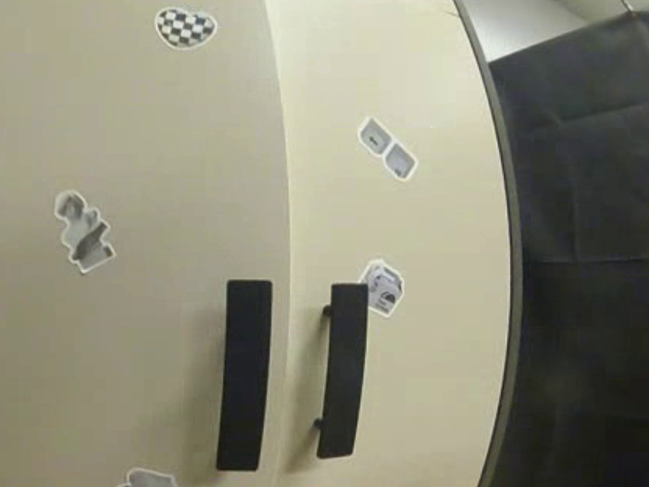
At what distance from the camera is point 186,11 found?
0.372 meters

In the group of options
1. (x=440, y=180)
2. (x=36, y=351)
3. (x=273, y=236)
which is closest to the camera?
(x=36, y=351)

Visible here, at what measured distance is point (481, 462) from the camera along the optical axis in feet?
1.518

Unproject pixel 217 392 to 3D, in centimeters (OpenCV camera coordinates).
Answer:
(-7.1, 12.0, 33.6)

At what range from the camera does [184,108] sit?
0.356 m

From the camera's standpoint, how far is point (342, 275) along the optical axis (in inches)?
15.53

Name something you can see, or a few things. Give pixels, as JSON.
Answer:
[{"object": "tall beige two-door cabinet", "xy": [230, 328]}]

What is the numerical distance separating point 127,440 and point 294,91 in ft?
1.098

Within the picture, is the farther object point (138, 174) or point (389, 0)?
point (389, 0)

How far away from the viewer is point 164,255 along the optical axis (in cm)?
33.3

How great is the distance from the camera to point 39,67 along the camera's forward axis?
31.9 centimetres

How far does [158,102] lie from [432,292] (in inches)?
11.37

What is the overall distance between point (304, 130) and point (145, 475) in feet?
1.061

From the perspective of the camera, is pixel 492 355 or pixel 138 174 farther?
pixel 492 355

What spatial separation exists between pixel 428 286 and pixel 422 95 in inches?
7.91

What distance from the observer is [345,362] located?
1.061 feet

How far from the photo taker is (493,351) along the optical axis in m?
0.474

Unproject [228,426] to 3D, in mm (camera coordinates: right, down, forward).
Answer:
(-53, 132, 297)
